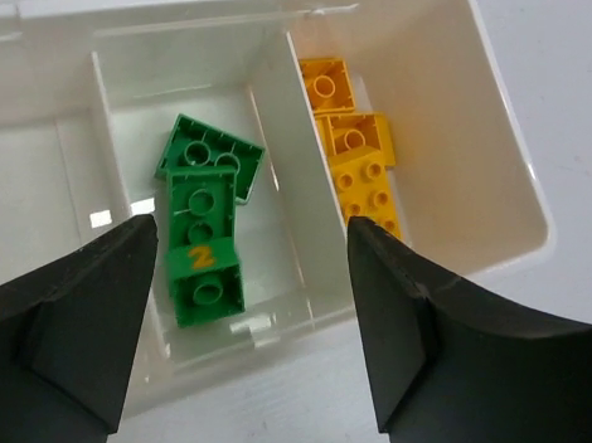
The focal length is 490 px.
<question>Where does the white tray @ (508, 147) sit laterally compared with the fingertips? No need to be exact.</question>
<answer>Roughly 11 centimetres to the right for the white tray @ (508, 147).</answer>
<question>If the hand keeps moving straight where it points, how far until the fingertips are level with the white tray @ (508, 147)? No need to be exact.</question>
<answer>7 centimetres or so.</answer>
